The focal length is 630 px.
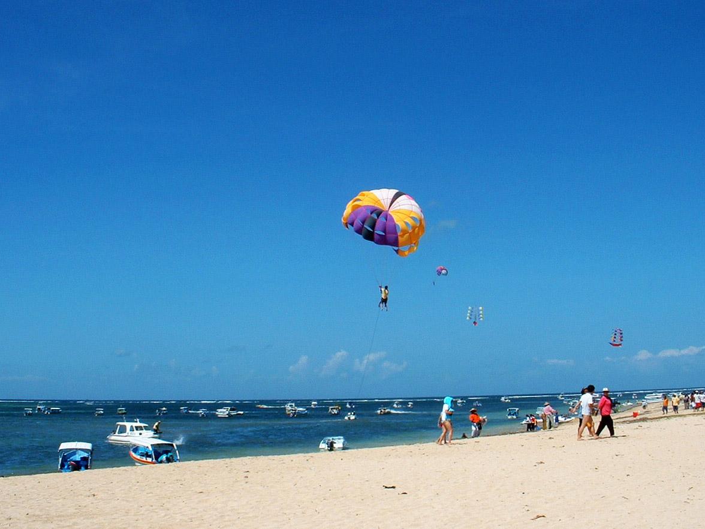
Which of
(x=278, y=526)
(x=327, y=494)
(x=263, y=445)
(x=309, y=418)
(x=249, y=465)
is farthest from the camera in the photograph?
(x=309, y=418)

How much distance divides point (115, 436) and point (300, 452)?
13026 millimetres

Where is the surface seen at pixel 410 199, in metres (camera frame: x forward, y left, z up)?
(20.52, -1.90, 2.14)

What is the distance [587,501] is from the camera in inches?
336

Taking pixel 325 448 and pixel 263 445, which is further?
pixel 263 445

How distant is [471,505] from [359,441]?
3189cm

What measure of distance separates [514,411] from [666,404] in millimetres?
27019

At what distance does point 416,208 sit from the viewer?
20213 mm

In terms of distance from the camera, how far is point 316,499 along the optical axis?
9404 millimetres

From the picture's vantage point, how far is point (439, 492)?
376 inches

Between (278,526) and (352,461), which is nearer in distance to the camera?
(278,526)

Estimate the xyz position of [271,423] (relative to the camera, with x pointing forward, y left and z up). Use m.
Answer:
(67.15, 8.67, -17.10)

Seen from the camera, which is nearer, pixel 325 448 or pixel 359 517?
pixel 359 517

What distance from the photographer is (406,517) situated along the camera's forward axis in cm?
801

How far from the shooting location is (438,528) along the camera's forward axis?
735 centimetres

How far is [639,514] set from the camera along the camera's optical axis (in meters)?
7.70

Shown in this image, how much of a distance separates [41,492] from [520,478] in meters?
8.12

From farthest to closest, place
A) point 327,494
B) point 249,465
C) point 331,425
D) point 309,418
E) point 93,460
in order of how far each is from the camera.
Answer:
1. point 309,418
2. point 331,425
3. point 93,460
4. point 249,465
5. point 327,494

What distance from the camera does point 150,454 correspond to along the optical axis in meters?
22.5

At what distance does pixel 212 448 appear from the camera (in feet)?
120

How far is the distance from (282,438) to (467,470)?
35.1 meters

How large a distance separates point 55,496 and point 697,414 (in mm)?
37077

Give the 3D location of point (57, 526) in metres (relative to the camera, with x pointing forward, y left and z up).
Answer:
(8.03, 3.80, -3.37)
